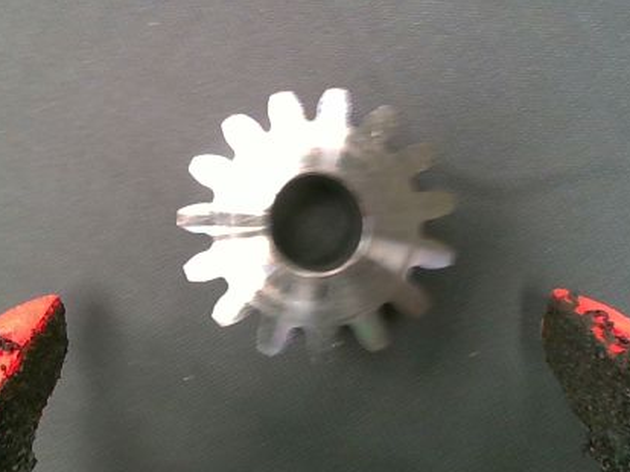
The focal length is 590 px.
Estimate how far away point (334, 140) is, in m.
0.10
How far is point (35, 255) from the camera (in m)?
0.12
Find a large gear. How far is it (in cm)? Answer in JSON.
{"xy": [315, 216], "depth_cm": 11.0}
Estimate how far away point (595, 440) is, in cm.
8.4
